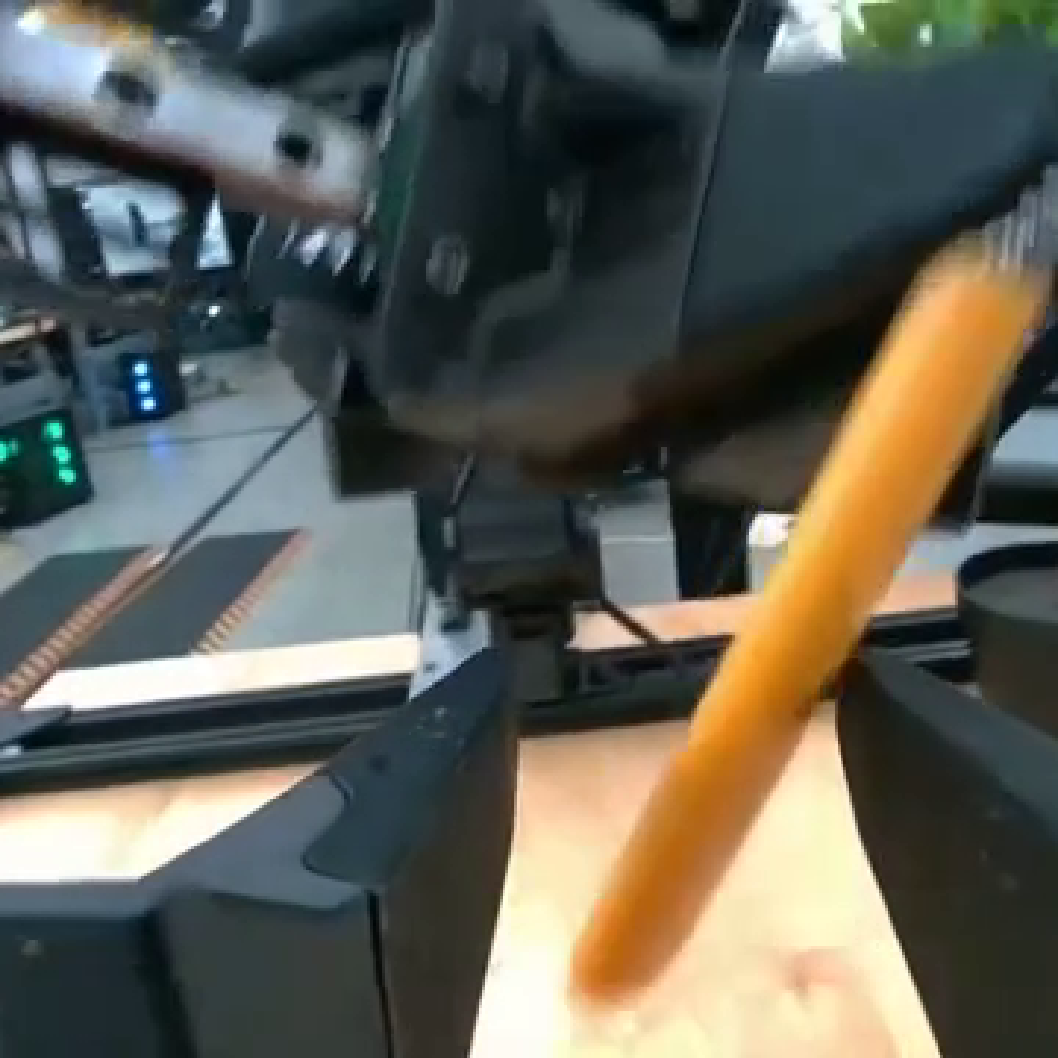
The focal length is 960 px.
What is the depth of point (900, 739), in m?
0.087
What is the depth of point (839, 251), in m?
0.089
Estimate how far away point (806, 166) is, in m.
0.094
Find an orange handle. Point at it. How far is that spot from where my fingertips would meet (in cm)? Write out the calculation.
Where the fingertips would meet: at (672, 704), depth ≈ 11.0 cm
Orange handle: at (924, 398), depth ≈ 8.5 cm
Ahead = object depth - fingertip depth = 8.5 - 11.0 = -2.5 cm
Right of the fingertips ≈ 2.0 cm
Down from the fingertips ≈ -3.1 cm
Total distance = sqrt(ahead^2 + right^2 + down^2) = sqrt((-2.5)^2 + 2.0^2 + (-3.1)^2) = 4.5 cm
